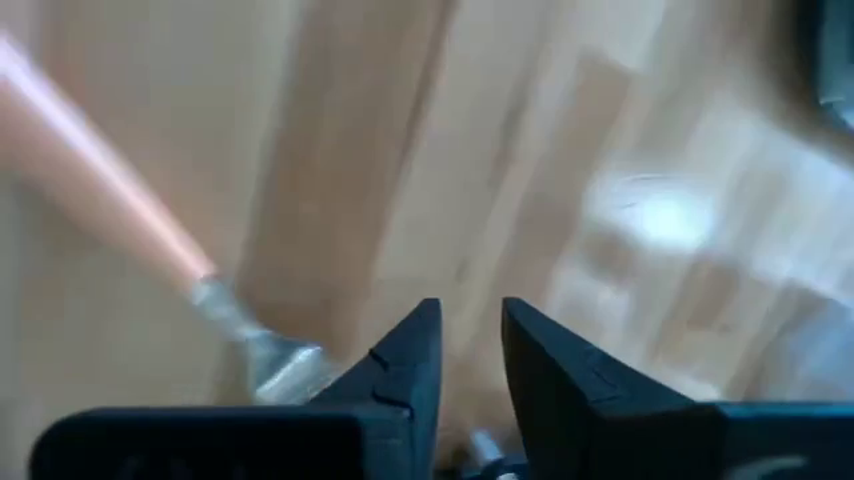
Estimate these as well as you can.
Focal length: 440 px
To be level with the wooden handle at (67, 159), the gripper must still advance 1 centimetre.
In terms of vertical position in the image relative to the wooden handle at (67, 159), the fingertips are further down.
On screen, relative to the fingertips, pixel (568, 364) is lower.
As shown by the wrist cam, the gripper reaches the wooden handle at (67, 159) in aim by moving up.
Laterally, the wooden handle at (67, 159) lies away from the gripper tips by 10 centimetres left.
